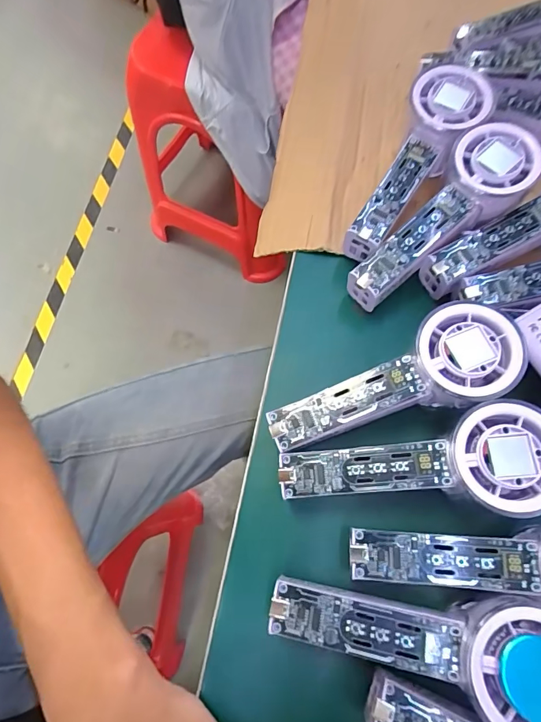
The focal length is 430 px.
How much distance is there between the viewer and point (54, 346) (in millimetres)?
1130

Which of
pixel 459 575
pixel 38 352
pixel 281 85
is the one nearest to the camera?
pixel 459 575

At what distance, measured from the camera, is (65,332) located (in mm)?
1147

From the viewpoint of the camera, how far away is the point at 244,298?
3.811 feet

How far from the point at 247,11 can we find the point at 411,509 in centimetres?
88.3

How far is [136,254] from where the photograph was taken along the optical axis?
1258 millimetres

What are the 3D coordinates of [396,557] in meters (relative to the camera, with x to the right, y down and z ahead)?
(0.066, 0.103, 0.223)

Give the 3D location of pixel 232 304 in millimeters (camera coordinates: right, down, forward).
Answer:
(-105, -153, 1162)

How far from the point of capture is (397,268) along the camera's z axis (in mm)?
281

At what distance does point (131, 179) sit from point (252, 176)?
2.405ft

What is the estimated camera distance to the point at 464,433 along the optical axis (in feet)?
0.73

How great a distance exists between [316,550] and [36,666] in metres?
0.17

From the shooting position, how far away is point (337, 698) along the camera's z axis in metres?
0.24

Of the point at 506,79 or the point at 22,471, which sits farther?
the point at 506,79

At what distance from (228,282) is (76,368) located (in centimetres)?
45.8

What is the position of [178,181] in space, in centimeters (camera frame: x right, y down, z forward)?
(-32.0, -62.0, 148.0)

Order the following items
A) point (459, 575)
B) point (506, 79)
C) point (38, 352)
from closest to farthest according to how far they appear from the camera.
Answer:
point (459, 575) < point (506, 79) < point (38, 352)

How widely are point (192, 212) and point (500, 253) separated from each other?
3.061 ft

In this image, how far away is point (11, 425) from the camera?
0.30 metres

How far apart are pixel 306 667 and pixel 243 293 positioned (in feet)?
3.28

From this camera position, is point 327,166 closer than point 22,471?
No

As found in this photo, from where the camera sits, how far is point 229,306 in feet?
3.81

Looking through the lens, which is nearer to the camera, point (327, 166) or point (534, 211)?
point (534, 211)
